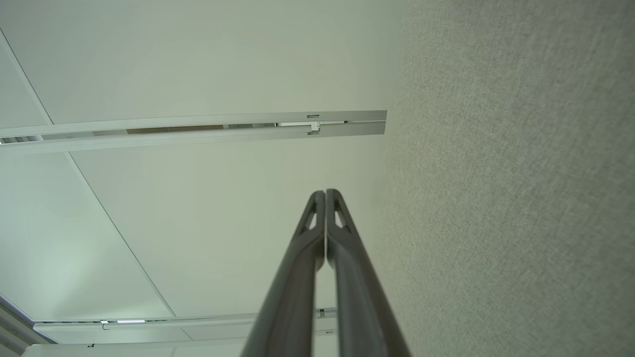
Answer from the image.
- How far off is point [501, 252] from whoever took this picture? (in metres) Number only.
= 0.166
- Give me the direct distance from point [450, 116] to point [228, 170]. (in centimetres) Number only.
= 70.7
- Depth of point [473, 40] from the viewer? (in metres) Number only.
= 0.183
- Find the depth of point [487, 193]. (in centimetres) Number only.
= 17.7
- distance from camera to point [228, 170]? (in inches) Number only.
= 31.2
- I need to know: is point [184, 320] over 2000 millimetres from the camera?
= no
